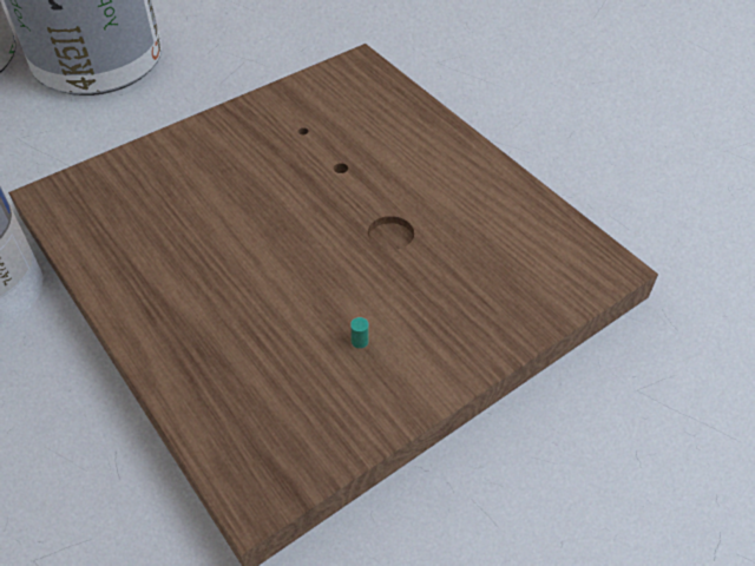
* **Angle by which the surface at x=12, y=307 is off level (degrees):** 90 deg
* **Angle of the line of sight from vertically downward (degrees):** 40 deg
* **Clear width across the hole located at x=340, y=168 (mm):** 7 millimeters
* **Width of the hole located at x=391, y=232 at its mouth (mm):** 21 millimeters
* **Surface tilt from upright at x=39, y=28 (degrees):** 0 deg
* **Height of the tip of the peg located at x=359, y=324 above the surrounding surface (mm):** 11 millimeters
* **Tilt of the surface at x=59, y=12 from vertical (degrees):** 0 deg
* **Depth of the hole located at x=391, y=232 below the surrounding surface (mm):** 5 millimeters
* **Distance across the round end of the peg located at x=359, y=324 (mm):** 7 millimeters
